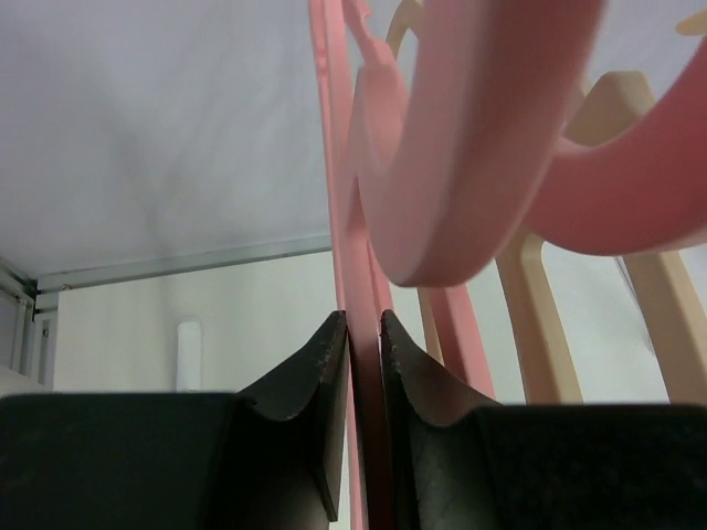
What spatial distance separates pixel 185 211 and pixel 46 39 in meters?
0.251

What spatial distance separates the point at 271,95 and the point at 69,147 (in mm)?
213

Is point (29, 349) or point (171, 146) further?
point (29, 349)

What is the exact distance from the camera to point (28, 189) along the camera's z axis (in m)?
0.472

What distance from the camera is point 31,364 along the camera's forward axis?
22.60 inches

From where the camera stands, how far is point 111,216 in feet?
1.782

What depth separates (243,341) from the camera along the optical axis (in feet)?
1.983

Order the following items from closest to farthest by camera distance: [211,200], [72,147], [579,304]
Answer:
[72,147] < [211,200] < [579,304]

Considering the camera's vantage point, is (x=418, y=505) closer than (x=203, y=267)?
Yes

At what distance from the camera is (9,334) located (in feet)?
1.912

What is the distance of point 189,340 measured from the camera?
0.577 meters

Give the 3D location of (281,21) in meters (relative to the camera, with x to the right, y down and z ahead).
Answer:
(-0.067, -0.210, 0.368)

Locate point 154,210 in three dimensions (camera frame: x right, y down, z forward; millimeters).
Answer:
(-263, -71, 551)

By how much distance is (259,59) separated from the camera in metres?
0.396

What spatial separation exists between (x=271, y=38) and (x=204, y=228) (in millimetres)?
305

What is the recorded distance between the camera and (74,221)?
0.535 m

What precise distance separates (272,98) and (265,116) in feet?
0.080
